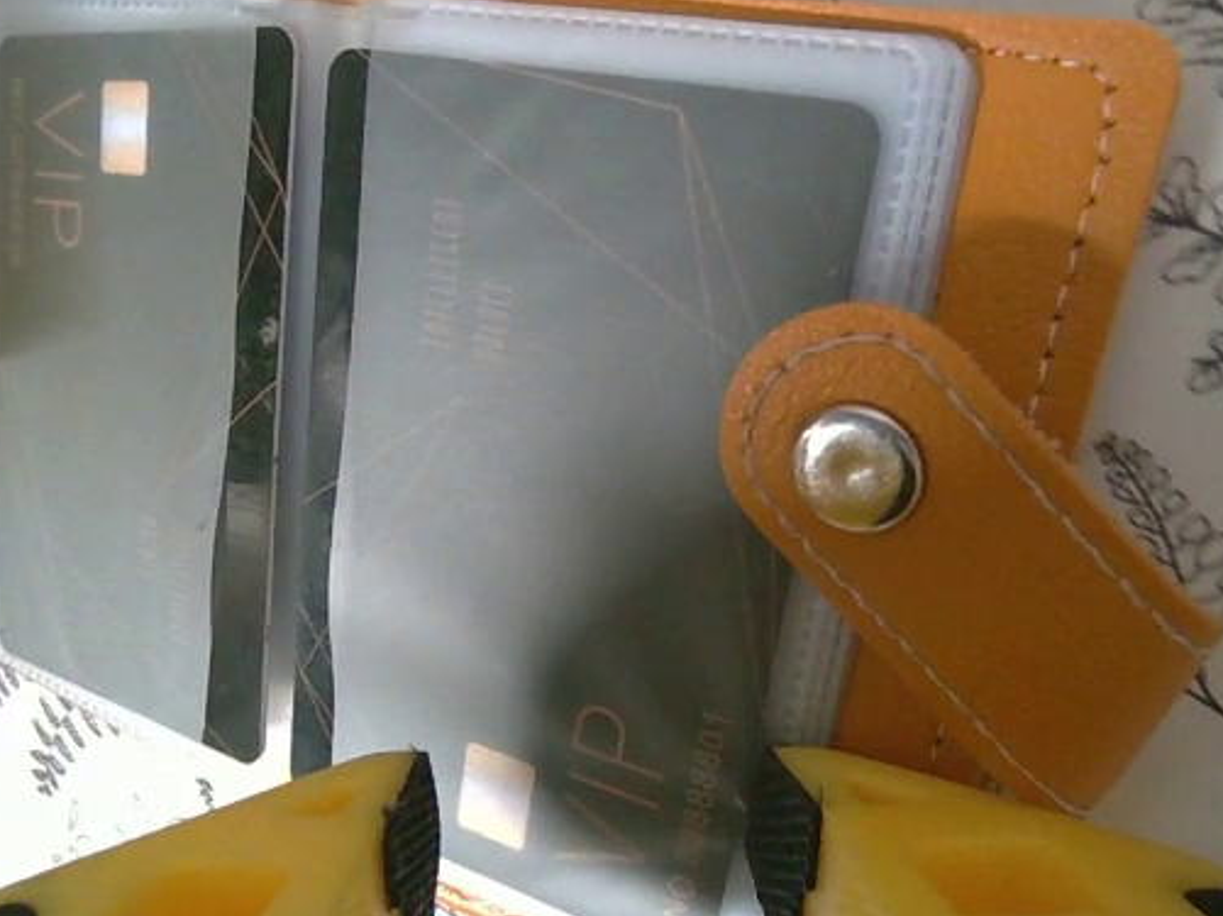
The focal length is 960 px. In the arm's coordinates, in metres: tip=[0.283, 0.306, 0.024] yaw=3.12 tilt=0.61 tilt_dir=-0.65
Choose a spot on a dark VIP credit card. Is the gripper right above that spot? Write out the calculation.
Dark VIP credit card: at (555, 599)
Where the gripper would land: (617, 782)
Error right in the image ≈ -0.006 m
Error up in the image ≈ 0.019 m
Image right, in the arm's axes = (cos(yaw), sin(yaw)) = (cos(3.12), sin(3.12)) = (-1.000, 0.022)
Image up, in the arm's axes = (-sin(yaw), cos(yaw)) = (-0.022, -1.000)
Move = error right × image right + error up × image up = -0.006 × (-1.000, 0.022) + 0.019 × (-0.022, -1.000) = (0.006, -0.019) m
Goal = tip + move = (0.283, 0.306) + (0.006, -0.019) = (0.289, 0.287) m
Distance to move = √(0.006² + (-0.019)²) = 0.01992 m
Lined up (within 0.02 m)? 0.01992 < 0.02, so yes
